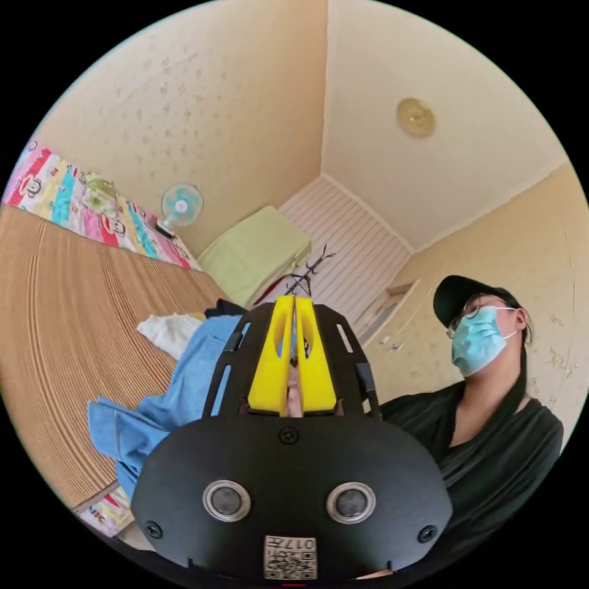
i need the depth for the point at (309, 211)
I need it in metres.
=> 2.533m
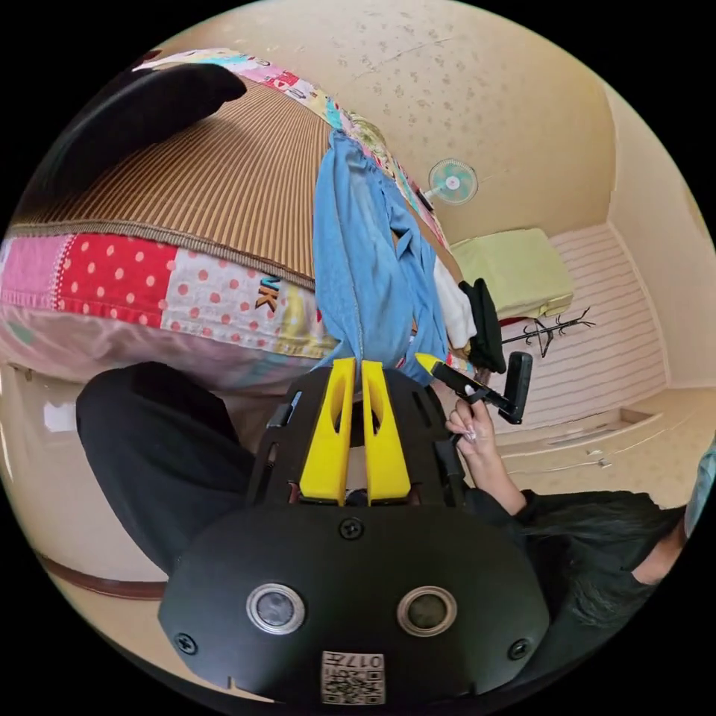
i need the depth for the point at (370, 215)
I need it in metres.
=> 0.401m
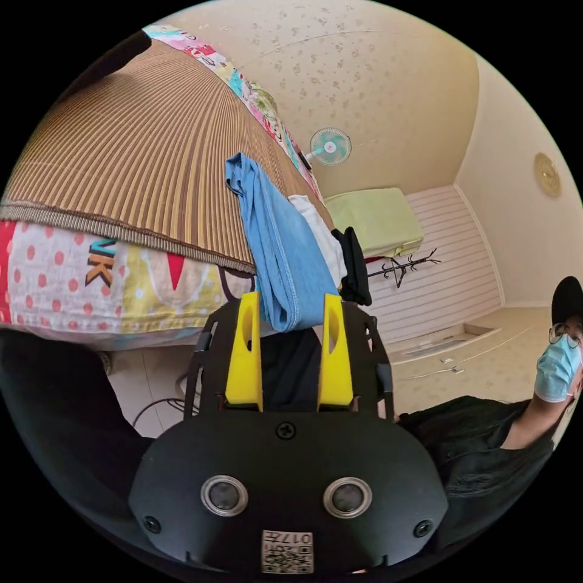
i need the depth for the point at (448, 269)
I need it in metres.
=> 1.862m
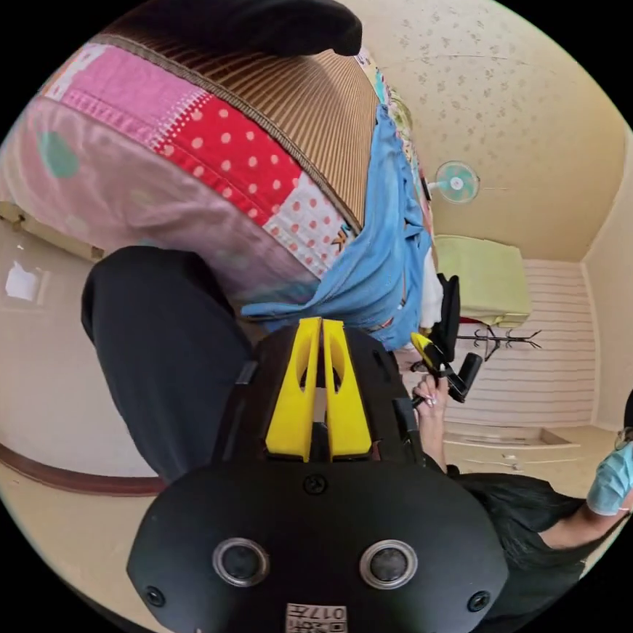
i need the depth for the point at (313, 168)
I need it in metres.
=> 0.181m
